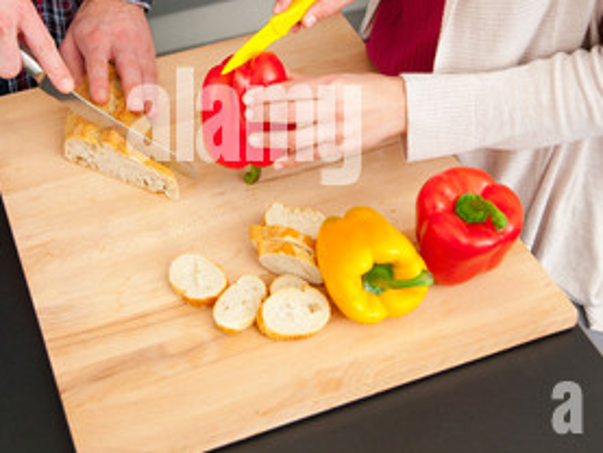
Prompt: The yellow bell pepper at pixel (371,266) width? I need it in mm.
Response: It measures about 95 mm.

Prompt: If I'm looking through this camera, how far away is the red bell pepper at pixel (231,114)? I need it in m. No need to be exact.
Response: The camera is 1.08 m from the red bell pepper at pixel (231,114).

